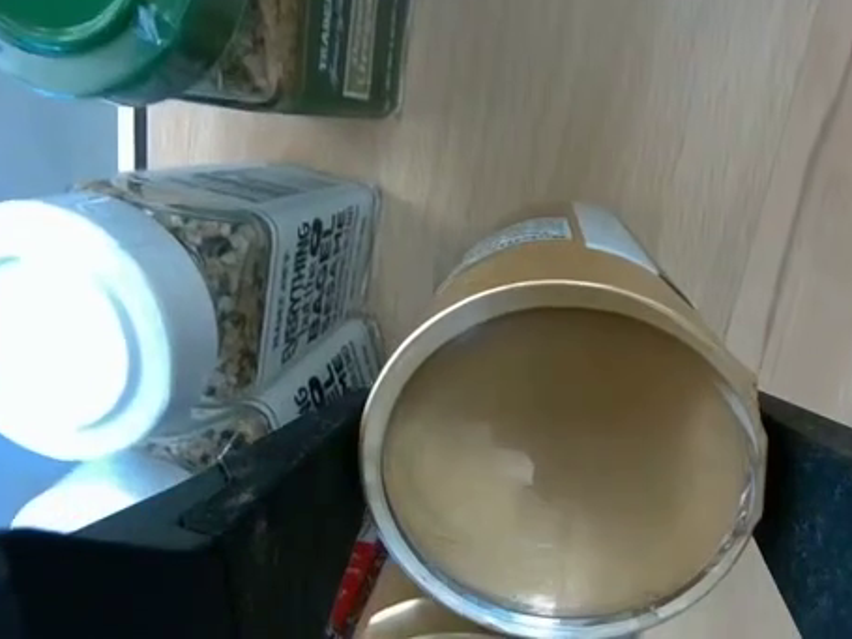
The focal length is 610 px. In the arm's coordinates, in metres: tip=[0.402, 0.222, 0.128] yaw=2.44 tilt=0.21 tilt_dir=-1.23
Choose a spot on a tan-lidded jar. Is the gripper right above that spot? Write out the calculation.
Tan-lidded jar: at (564, 441)
Where the gripper would land: (552, 412)
Error right in the image ≈ 0.003 m
Error up in the image ≈ 0.005 m (measured in the arm's xy plane; from this camera angle, the point appears below the landing spot)
Image right, in the arm's axes = (cos(yaw), sin(yaw)) = (cos(2.44), sin(2.44)) = (-0.764, 0.645)
Image up, in the arm's axes = (-sin(yaw), cos(yaw)) = (-0.645, -0.764)
Move = error right · image right + error up · image up = 0.003 · (-0.764, 0.645) + 0.005 · (-0.645, -0.764) = (-0.006, -0.002) m
Target = tip + move = (0.402, 0.222) + (-0.006, -0.002) = (0.396, 0.220) m
Length of the move = √((-0.006)² + (-0.002)²) = 0.006 m
Lined up (within 0.02 m)? 0.006 < 0.02, so yes
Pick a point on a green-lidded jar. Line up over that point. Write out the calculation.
Green-lidded jar: at (264, 38)
Where the gripper would land: (552, 412)
Error right in the image ≈ -0.049 m
Error up in the image ≈ 0.064 m
Image right, in the arm's axes = (cos(yaw), sin(yaw)) = (cos(2.44), sin(2.44)) = (-0.764, 0.645)
Image up, in the arm's axes = (-sin(yaw), cos(yaw)) = (-0.645, -0.764)
Move = error right · image right + error up · image up = -0.049 · (-0.764, 0.645) + 0.064 · (-0.645, -0.764) = (-0.004, -0.081) m
Target = tip + move = (0.402, 0.222) + (-0.004, -0.081) = (0.398, 0.141) m
Length of the move = √((-0.004)² + (-0.081)²) = 0.081 m
Lined up before moving (within 0.02 m)? 0.081 ≥ 0.02, so no
